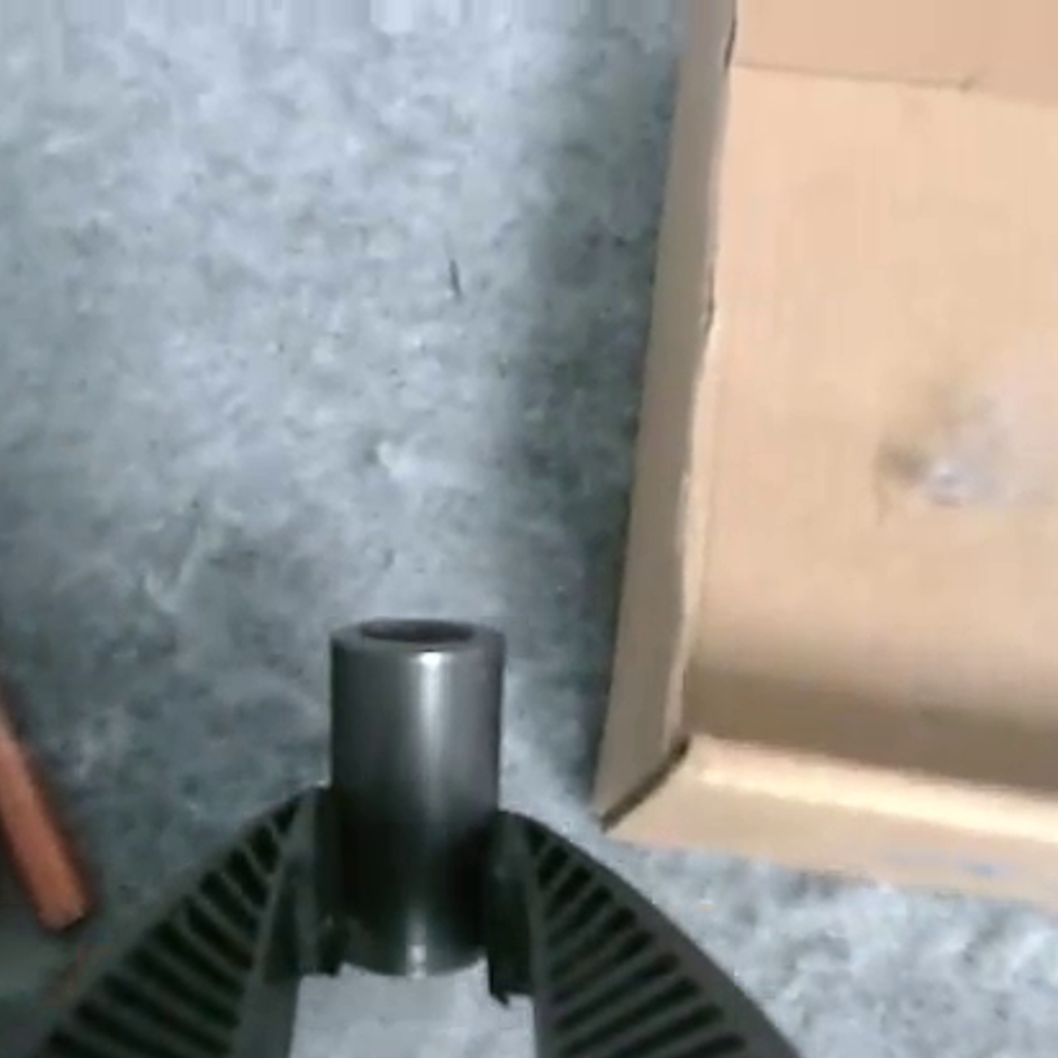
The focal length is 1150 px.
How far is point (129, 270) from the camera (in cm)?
19.7
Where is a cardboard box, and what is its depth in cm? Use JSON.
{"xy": [946, 615], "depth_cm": 18.4}
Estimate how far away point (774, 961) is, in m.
0.167
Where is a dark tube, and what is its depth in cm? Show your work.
Location: (414, 681)
Endpoints: (417, 620), (417, 974)
Span in pixels = 974 − 620 = 354 px
Physical span ≈ 3.9 cm
Distance = focal length × physical span ÷ span in pixels = 1150 × 3.9 ÷ 354 = 12.7 cm
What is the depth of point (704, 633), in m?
0.180
